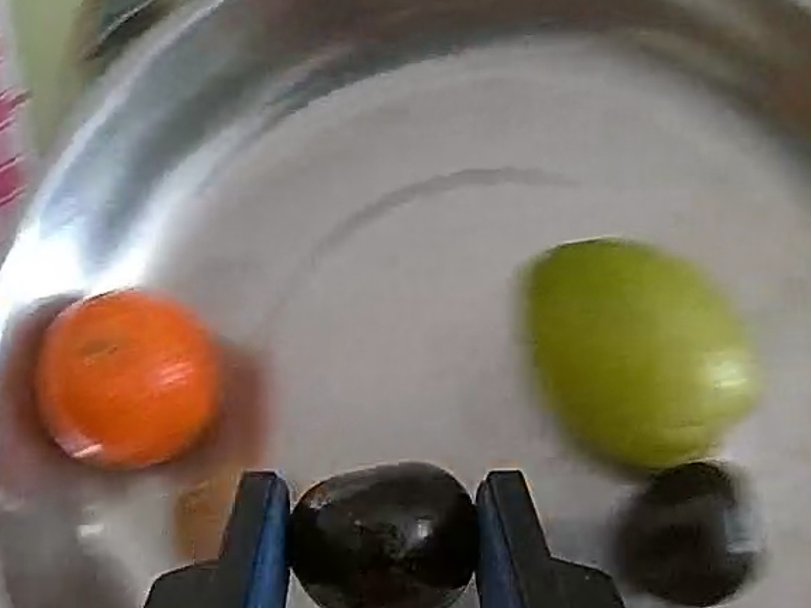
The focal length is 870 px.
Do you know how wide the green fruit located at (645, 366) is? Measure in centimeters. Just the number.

4.0

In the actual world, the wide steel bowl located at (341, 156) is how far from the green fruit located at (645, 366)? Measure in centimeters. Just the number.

9.7

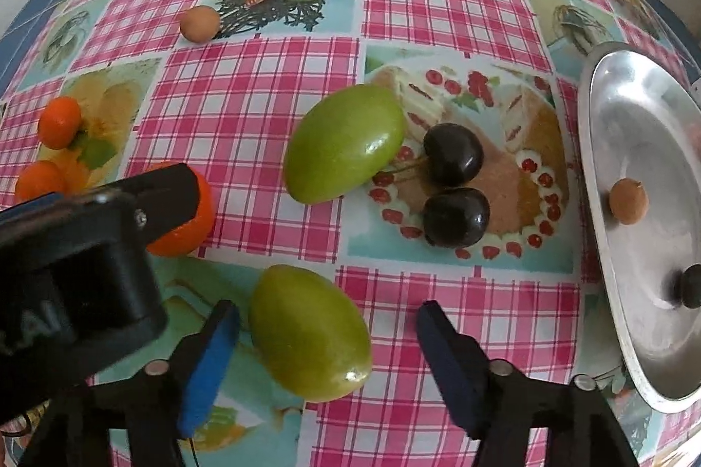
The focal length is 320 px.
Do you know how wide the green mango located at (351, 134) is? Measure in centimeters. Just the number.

3.4

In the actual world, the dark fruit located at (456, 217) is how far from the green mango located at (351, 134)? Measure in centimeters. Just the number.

4.9

